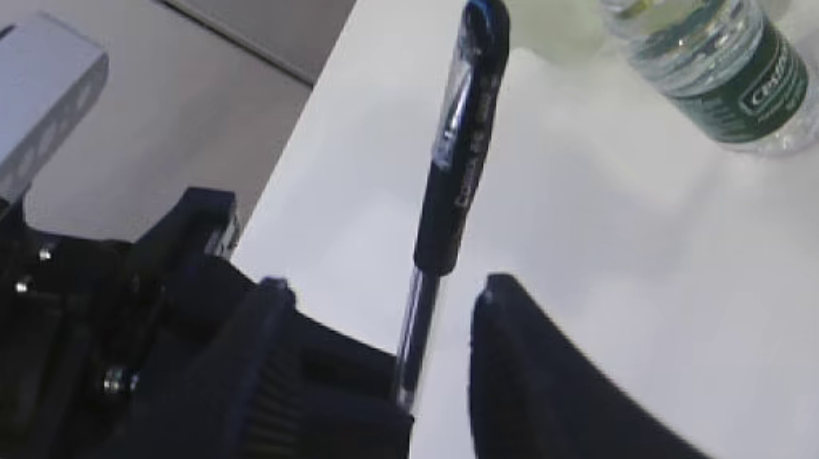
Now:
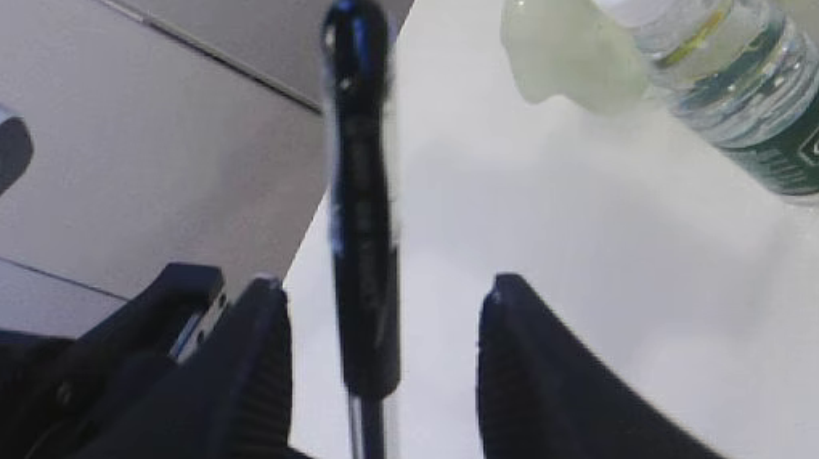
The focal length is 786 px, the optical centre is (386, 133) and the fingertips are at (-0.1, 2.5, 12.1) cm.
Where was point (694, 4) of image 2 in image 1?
out of view
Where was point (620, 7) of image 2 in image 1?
out of view
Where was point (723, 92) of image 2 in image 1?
[675, 44]
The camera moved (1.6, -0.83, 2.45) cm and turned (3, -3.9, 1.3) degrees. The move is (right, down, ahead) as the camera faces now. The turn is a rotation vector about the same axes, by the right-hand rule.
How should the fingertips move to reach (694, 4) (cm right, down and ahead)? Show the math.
In image 1: out of view, so can't triangulate
Depth by eye ~ 30.4 cm
Right of the camera = (x - centre x) * depth / focal length = (694 - 386) * 30.4 / 786 = 11.9 cm
Down from the camera = (y - centre y) * depth / focal length = (4 - 133) * 30.4 / 786 = -5.0 cm
Offset = (right, down, depth) - fingertips = (11.9, -5.0, 30.4) - (-0.1, 2.5, 12.1) = (12.0, -7.5, 18.3) cm
Between the fingers? no
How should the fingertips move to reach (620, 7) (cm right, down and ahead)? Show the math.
In image 1: out of view, so can't triangulate
Depth by eye ~ 30.0 cm
Right of the camera = (x - centre x) * depth / focal length = (620 - 386) * 30.0 / 786 = 8.9 cm
Down from the camera = (y - centre y) * depth / focal length = (7 - 133) * 30.0 / 786 = -4.8 cm
Offset = (right, down, depth) - fingertips = (8.9, -4.8, 30.0) - (-0.1, 2.5, 12.1) = (9.0, -7.3, 17.9) cm
Between the fingers? no
